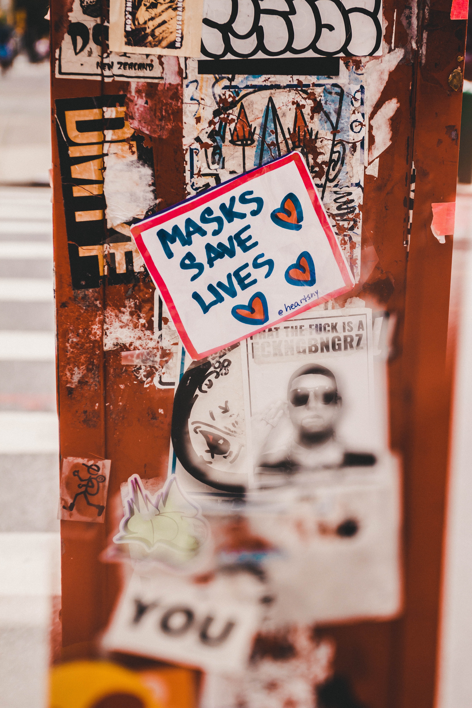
The camera sees the black and white photo poster at (310, 394) at a depth of 51.4 cm.
The camera sees the torn paper poster at (279, 131) at a depth of 47.7 cm.
For the torn paper poster at (279, 131), the width is 13.0 cm.
The width across the black and white photo poster at (310, 394) works out to 9.6 cm.
